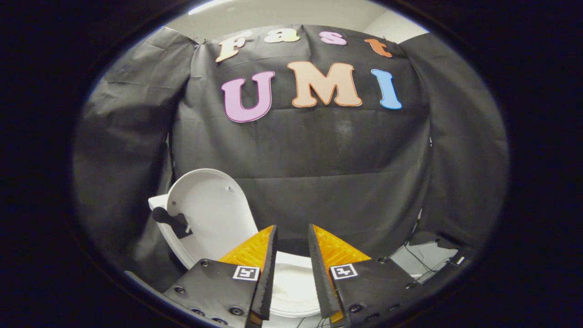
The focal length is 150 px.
* **nearest pick (the spot at (x=282, y=259), the spot at (x=400, y=206)):** the spot at (x=282, y=259)
* **distance camera to the spot at (x=387, y=128):** 24.6 in
* **the spot at (x=228, y=226) depth value:** 17.8 in
* **camera depth of the spot at (x=278, y=276):** 17.1 in
* **dist the spot at (x=400, y=206) to the spot at (x=387, y=128):** 19.5 in
* **the spot at (x=214, y=103) camera range:** 25.9 in
* **camera depth of the spot at (x=268, y=106):** 25.0 in
* **distance from the spot at (x=214, y=103) to the spot at (x=268, y=106):** 12.9 in
